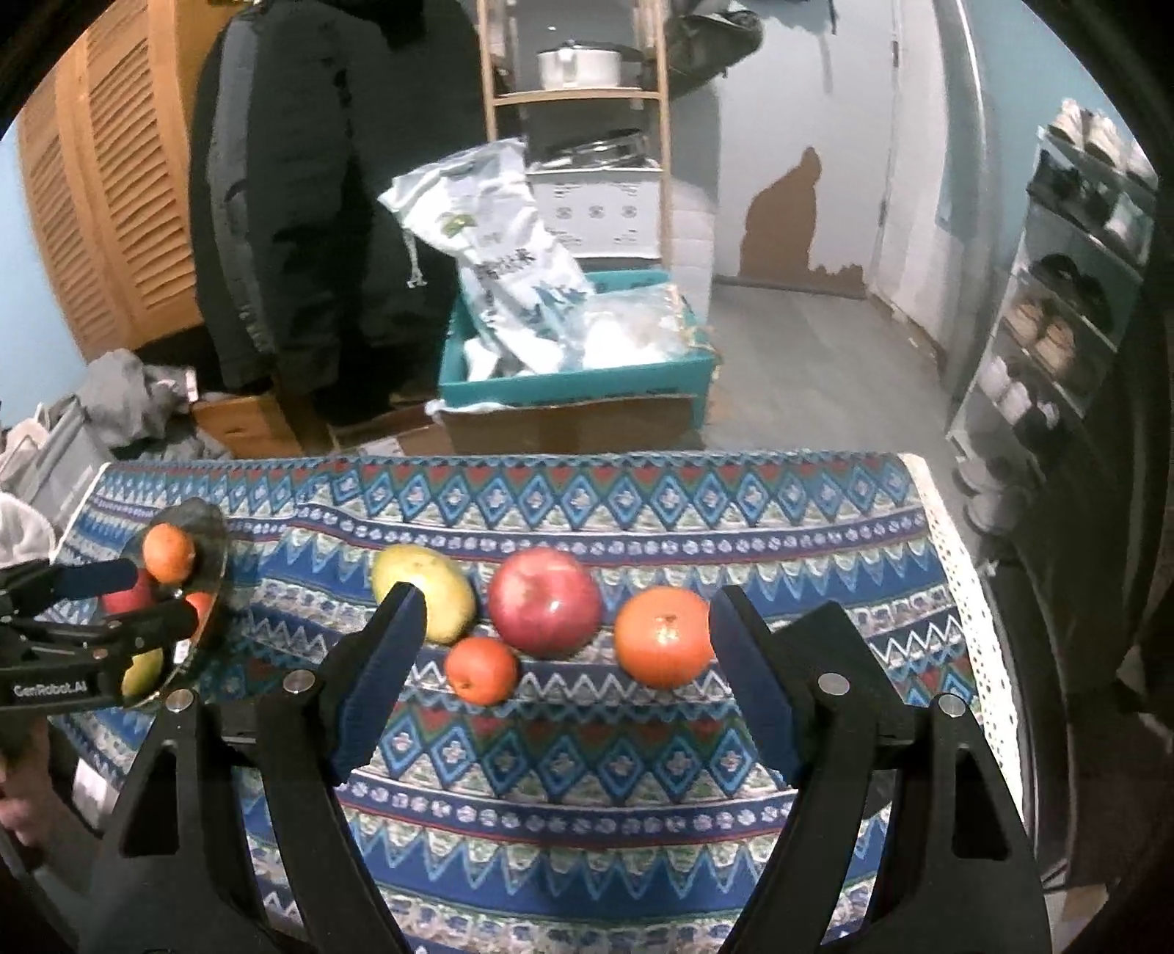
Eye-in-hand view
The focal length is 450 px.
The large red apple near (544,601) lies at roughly 26.2 cm from the camera.
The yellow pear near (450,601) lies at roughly 27.5 cm from the camera.
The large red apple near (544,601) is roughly 6.8 cm across.
